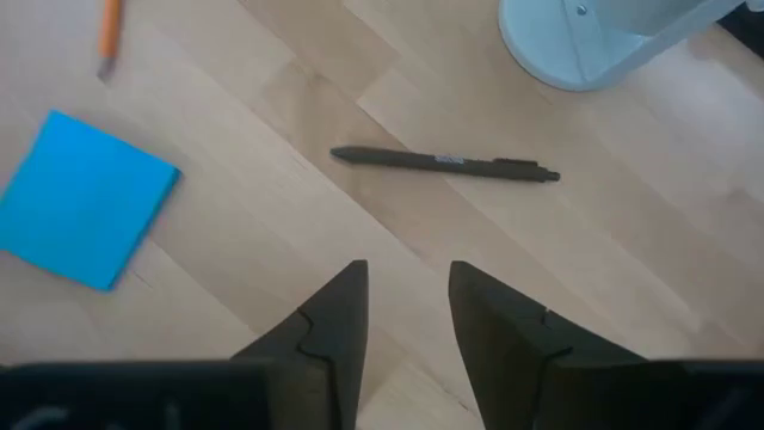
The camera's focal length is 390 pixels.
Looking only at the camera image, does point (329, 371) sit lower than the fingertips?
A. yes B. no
A. yes

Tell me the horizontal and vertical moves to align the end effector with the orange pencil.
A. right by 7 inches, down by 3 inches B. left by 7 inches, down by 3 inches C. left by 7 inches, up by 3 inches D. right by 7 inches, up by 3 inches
C. left by 7 inches, up by 3 inches

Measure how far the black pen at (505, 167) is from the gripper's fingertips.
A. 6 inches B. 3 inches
A. 6 inches

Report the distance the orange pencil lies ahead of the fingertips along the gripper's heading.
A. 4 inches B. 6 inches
B. 6 inches

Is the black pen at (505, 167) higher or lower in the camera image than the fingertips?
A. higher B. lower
A. higher

